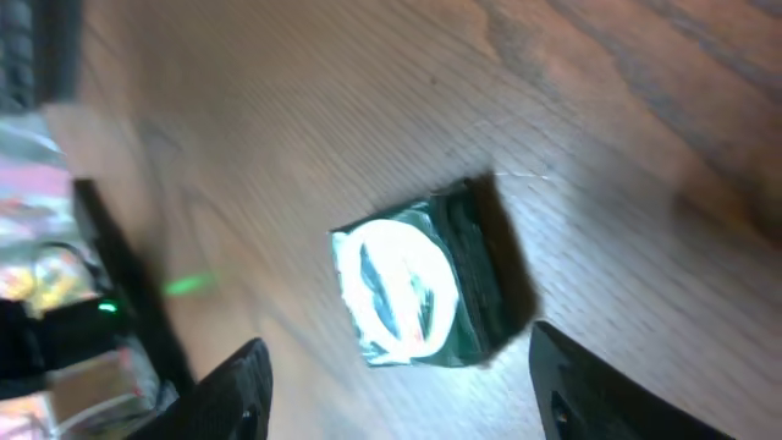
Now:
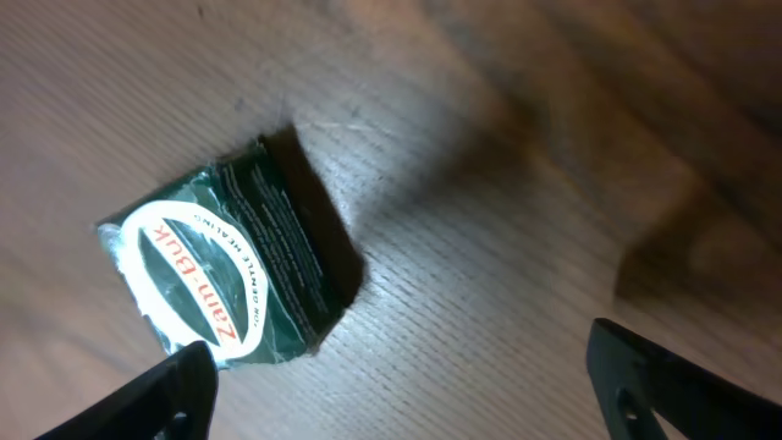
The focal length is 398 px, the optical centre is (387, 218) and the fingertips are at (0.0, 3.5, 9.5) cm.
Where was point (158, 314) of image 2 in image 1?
[359, 309]
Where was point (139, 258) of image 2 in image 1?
[358, 262]
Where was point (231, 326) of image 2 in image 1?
[418, 329]
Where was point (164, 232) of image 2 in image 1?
[381, 245]
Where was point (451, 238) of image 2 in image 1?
[633, 287]
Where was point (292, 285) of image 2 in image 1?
[478, 303]
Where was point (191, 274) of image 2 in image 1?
[394, 281]
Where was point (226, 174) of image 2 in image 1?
[440, 205]
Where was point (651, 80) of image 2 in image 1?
out of view
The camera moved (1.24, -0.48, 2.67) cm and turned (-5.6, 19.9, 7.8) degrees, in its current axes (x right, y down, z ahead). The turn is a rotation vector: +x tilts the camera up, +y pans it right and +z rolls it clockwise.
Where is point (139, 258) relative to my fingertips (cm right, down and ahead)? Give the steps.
In image 1: (358, 262)
Lens distortion: small
Corrected for the turn = (358, 262) rotated by (5.6, -19.9, -7.8) degrees = (215, 239)
Parallax in x = 215 − 139 = 76 px
Pixels from centre = 215 − 387 = -172 px
Depth = (focal length × move right − pixels from centre × move ahead) ÷ parallax = (398 × 1.24 − (-172) × 2.67) ÷ 76 = (493.52 − (-459.24)) ÷ 76 = 952.76 ÷ 76 = 12.5 cm
Right of the camera = (x − centre x) × depth ÷ focal length = (139 − 387) × 12.5 ÷ 398 = -7.8 cm
Down from the camera = (y − centre y) × depth ÷ focal length = (258 − 218) × 12.5 ÷ 398 = 1.3 cm
From the fingertips = (right, down, depth) − fingertips = (-7.8, 1.3, 12.5) − (0.0, 3.5, 9.5) = (-7.8, -2.2, 3.0) cm
Would the fingertips close on that exact spot? no
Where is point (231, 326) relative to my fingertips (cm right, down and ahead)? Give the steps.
In image 1: (418, 329)
Lens distortion: small
Corrected for the turn = (418, 329) rotated by (5.6, -19.9, -7.8) degrees = (291, 295)
Parallax in x = 291 − 231 = 60 px
Pixels from centre = 291 − 387 = -96 px
Depth = (focal length × move right − pixels from centre × move ahead) ÷ parallax = (398 × 1.24 − (-96) × 2.67) ÷ 60 = (493.52 − (-256.32)) ÷ 60 = 749.84 ÷ 60 = 12.5 cm
Right of the camera = (x − centre x) × depth ÷ focal length = (231 − 387) × 12.5 ÷ 398 = -4.9 cm
Down from the camera = (y − centre y) × depth ÷ focal length = (326 − 218) × 12.5 ÷ 398 = 3.4 cm
From the fingertips = (right, down, depth) − fingertips = (-4.9, 3.4, 12.5) − (0.0, 3.5, 9.5) = (-4.9, -0.1, 3.0) cm
Would the fingertips close on that exact spot? no
